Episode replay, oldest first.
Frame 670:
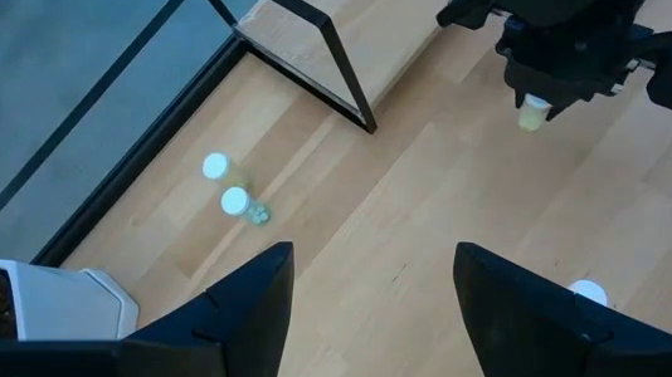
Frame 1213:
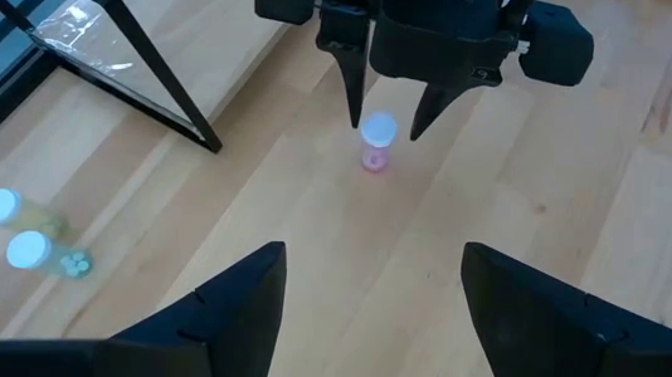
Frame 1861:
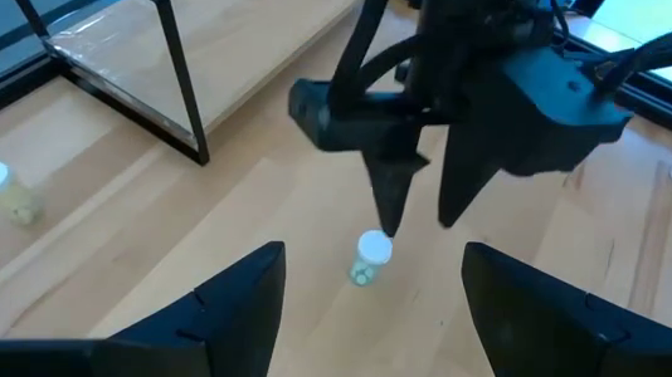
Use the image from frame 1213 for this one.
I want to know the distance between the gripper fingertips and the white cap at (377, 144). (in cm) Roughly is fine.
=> 20
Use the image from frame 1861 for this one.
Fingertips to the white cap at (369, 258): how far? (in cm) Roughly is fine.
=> 20
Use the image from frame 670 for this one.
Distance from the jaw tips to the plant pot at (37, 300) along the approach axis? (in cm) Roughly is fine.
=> 19
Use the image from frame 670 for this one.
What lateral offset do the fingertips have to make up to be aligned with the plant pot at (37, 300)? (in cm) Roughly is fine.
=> left by 26
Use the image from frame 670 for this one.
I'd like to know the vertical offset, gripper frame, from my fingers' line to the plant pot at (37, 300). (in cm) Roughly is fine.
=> down by 14
